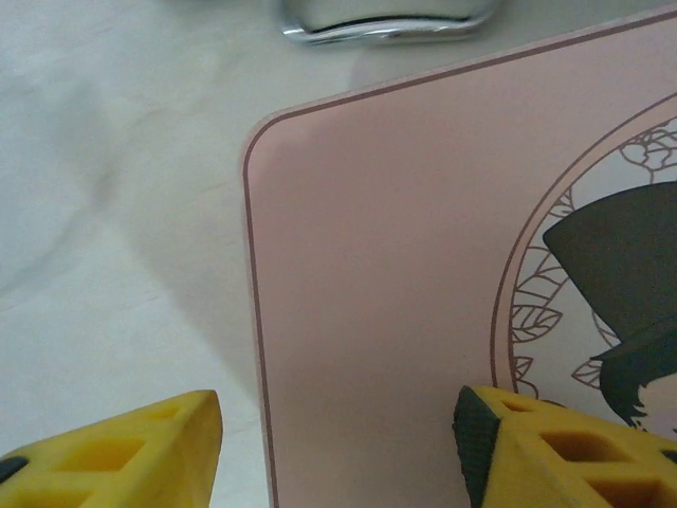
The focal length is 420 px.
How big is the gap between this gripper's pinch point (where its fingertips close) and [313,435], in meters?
0.015

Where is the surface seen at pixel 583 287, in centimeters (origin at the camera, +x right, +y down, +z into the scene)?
(5.2, 0.7, 8.6)

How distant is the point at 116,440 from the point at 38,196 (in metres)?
0.251

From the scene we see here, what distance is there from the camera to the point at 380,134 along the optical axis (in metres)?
0.104

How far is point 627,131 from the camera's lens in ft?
0.281

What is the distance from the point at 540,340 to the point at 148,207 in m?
0.211

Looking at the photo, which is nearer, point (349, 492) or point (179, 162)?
point (349, 492)

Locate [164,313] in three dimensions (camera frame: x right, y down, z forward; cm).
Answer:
(-9.2, 3.2, 22.4)

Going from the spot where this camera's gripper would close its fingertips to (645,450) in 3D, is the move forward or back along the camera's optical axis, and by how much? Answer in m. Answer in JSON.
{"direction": "back", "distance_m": 0.030}

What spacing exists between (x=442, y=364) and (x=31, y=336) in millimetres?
268

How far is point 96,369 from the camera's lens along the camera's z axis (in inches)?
9.34

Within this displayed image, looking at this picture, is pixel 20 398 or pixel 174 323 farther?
pixel 20 398

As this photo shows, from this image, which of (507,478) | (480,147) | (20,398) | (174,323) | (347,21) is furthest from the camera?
(20,398)

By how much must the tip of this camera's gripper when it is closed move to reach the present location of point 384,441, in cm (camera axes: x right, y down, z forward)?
(1.0, 0.8, 0.3)

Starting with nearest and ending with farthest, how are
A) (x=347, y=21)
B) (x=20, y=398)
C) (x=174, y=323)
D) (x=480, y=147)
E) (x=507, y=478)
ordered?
(x=507, y=478) < (x=480, y=147) < (x=347, y=21) < (x=174, y=323) < (x=20, y=398)

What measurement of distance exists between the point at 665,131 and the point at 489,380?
0.063m

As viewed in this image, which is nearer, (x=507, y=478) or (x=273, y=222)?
(x=507, y=478)

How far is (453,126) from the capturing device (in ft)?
0.323

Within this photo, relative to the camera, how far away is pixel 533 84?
9.3 centimetres

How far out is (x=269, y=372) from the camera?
10.8 cm

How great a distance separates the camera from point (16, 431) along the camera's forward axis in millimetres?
254

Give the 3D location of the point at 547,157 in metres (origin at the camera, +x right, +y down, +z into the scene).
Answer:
(0.047, -0.022, 0.091)

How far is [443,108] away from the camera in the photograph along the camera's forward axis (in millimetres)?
100

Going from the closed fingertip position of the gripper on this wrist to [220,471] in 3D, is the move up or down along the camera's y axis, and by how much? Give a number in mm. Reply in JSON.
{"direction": "down", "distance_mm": 74}

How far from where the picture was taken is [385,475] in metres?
0.095

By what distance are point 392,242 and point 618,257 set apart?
0.047m

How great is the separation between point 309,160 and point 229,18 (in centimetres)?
16.1
